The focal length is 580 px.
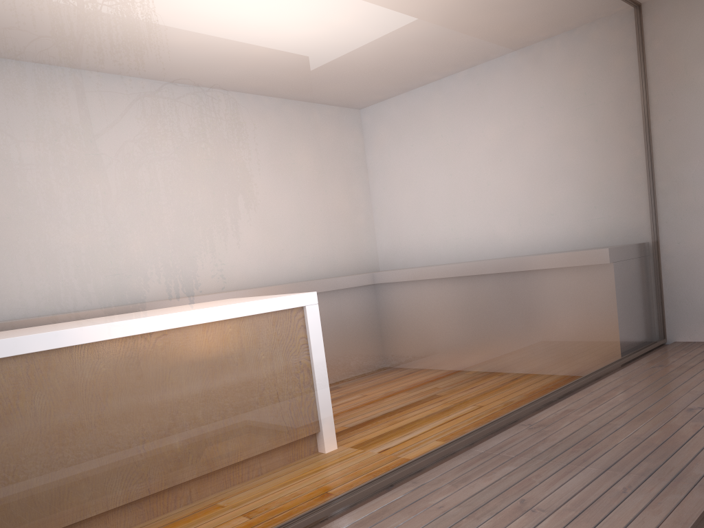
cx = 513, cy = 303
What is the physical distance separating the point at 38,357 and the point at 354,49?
1413 mm

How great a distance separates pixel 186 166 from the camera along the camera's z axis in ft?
5.46

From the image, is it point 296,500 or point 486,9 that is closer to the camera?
point 296,500

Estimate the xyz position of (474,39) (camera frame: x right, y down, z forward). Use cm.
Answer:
(-21, -123, 269)

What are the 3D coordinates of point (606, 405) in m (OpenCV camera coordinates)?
(0.47, 0.51, 2.90)

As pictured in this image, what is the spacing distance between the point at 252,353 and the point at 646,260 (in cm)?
295

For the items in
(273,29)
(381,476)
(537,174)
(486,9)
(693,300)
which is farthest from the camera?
(693,300)

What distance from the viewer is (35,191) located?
1.39 metres

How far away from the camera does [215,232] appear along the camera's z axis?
1.73m

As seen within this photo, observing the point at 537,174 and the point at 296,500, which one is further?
the point at 537,174

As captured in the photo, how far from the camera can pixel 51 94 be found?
1.42m

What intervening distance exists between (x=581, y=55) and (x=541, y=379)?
1940mm

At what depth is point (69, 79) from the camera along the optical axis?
4.75 feet

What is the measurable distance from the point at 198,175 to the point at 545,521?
147 centimetres

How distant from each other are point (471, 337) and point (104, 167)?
1.51 meters

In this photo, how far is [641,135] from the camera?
4112 millimetres

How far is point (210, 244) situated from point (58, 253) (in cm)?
37

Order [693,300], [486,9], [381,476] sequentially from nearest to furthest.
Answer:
[381,476] → [486,9] → [693,300]

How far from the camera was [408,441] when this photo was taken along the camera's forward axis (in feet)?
7.58

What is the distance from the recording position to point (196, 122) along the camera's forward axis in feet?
5.54

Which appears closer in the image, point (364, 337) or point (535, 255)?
point (364, 337)

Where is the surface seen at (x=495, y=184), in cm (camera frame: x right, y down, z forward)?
(-10, -57, 279)

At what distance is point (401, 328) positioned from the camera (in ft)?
7.54
